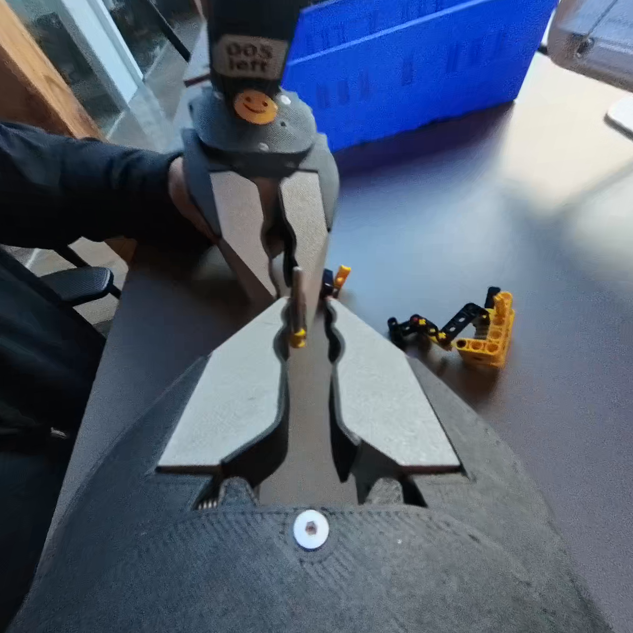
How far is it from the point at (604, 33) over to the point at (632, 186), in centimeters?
About 12.0cm
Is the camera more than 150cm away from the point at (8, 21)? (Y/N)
N
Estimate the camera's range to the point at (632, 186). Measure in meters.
About 0.253m
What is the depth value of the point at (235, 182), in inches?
About 6.6in
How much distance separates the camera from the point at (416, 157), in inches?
About 13.6in
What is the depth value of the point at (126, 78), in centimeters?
About 394.9cm
